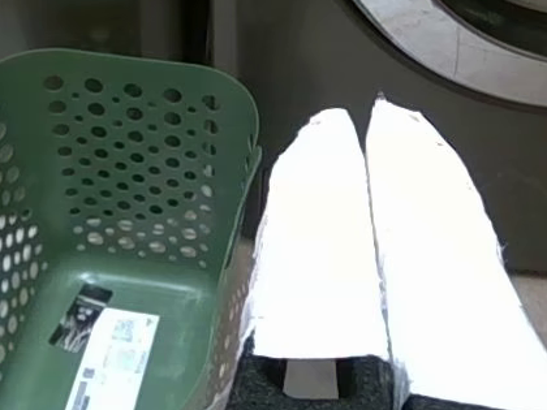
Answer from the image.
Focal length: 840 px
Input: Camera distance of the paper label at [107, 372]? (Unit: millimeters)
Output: 934
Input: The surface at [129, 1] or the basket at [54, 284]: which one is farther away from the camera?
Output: basket at [54, 284]
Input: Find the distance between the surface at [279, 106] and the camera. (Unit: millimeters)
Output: 871
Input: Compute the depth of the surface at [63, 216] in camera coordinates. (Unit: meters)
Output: 0.965
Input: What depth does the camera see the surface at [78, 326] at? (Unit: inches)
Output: 38.0
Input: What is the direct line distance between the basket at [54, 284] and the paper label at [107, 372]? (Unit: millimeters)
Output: 129
